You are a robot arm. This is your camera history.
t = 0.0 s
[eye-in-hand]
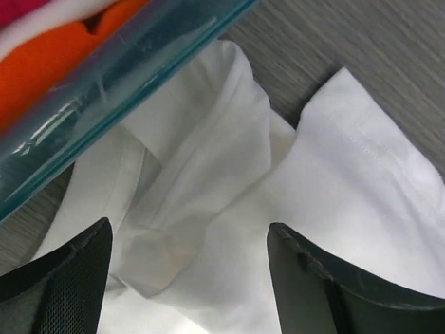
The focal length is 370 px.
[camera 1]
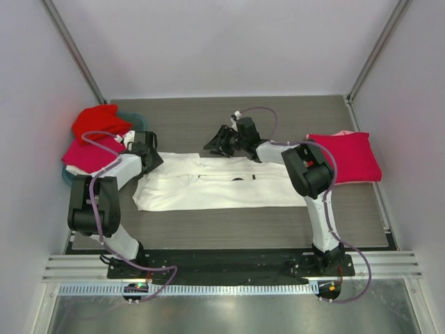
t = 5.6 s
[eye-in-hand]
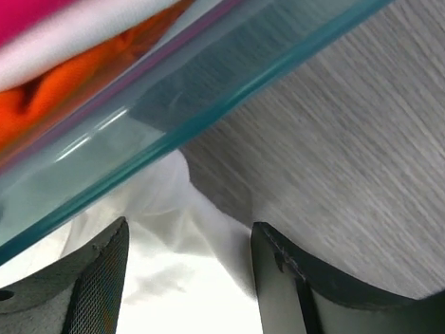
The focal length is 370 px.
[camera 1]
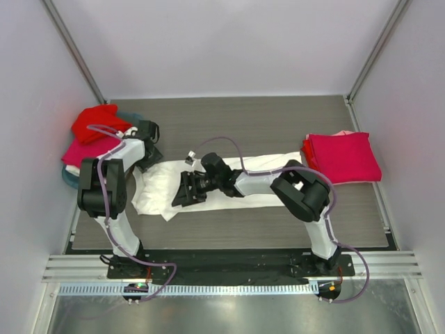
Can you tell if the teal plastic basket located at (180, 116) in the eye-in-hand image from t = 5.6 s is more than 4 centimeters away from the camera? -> yes
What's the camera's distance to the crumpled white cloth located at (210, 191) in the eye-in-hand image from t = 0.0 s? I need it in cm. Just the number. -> 15.8
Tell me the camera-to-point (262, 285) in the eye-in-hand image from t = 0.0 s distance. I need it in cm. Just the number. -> 16.7
